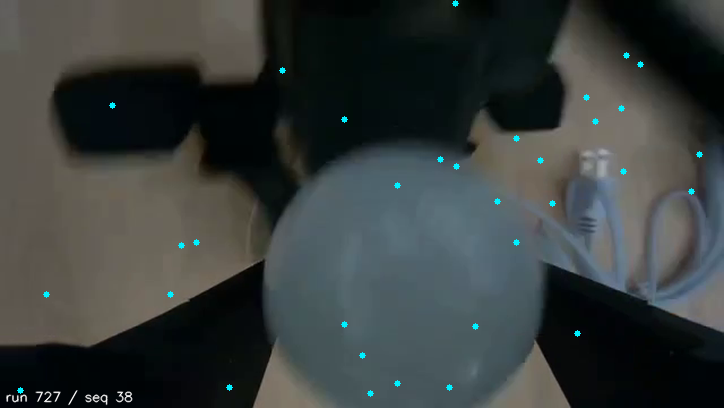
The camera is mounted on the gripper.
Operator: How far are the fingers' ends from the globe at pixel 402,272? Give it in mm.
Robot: 40
